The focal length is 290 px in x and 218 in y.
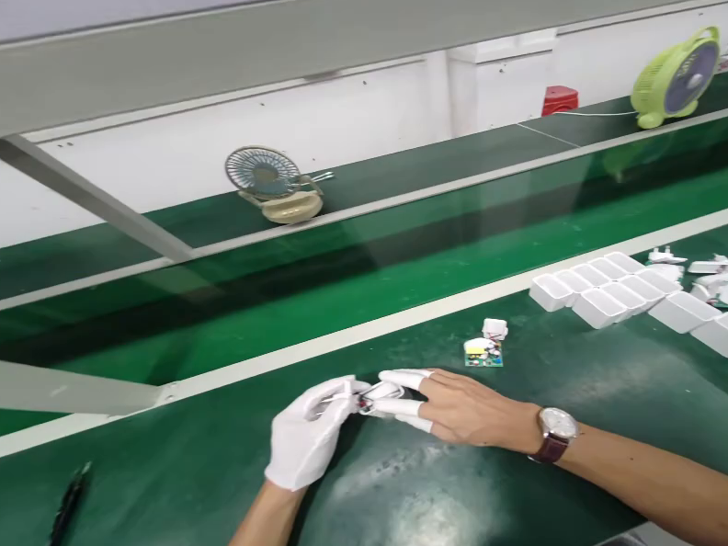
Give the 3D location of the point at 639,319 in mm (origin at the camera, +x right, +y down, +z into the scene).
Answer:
(413, 93, 351)

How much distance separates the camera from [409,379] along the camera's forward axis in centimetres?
32.6

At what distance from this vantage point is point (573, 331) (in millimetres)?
368

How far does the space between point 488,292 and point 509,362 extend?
15.4 centimetres

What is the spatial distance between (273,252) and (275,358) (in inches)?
14.95

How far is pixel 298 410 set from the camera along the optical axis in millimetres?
341

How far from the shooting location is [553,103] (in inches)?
71.27

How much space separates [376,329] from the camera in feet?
1.570

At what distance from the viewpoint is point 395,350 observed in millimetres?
443

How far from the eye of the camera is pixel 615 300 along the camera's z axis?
332 millimetres

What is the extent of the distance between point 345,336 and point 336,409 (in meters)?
0.188

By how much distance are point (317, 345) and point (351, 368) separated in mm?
85

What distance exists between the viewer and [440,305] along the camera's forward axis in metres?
0.470

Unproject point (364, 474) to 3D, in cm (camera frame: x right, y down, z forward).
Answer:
(0.1, 31.2, 33.4)

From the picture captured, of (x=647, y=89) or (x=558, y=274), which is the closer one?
(x=558, y=274)

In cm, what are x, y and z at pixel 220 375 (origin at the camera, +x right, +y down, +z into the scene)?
(-22.2, 21.8, 52.0)

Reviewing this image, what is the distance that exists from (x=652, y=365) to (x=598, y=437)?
17.7 centimetres

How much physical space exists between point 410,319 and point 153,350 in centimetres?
50.5

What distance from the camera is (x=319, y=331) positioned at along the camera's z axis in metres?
0.528
